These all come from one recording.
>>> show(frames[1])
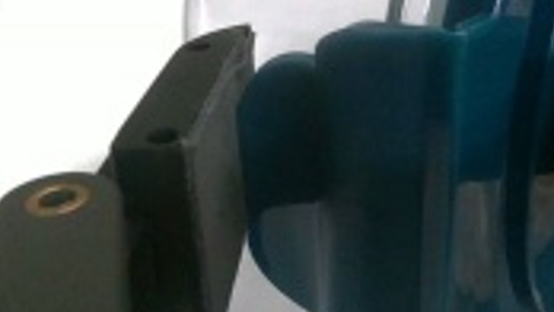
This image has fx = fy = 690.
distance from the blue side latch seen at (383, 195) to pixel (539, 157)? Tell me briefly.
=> It's about 1.0 inches.
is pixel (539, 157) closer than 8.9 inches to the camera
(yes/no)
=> yes
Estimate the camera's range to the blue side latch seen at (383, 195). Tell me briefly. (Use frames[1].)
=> Its depth is about 3.7 inches.
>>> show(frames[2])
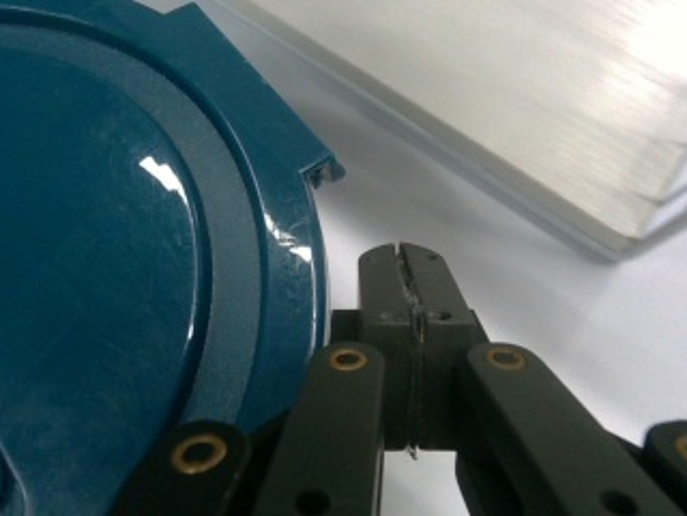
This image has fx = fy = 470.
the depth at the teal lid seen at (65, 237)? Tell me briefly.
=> Somewhere near 3.9 inches.
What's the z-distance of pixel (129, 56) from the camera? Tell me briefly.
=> It's 4.5 inches away.
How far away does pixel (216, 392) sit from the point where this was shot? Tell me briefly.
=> Roughly 3.5 inches from the viewpoint.
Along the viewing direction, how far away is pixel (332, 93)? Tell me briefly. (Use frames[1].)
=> 3.6 inches or so.
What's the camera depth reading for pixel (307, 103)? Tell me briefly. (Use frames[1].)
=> Approximately 3.9 inches.
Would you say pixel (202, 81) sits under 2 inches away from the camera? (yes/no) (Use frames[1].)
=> no
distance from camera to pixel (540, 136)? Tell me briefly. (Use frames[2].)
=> Depth: 6.0 inches.
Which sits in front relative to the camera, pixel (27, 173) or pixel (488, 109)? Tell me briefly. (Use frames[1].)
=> Pixel (488, 109), by the look of it.
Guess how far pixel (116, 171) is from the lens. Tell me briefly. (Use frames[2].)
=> Somewhere near 4.1 inches.
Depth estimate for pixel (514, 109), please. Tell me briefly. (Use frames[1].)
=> It's about 3.8 inches away.
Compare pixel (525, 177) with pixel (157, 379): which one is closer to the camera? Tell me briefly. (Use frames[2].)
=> Pixel (157, 379) is the nearer one.
